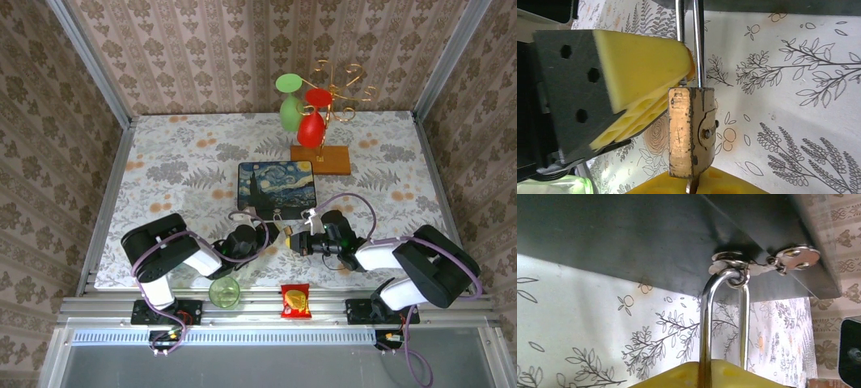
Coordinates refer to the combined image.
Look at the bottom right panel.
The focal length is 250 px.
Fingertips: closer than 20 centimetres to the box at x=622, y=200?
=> yes
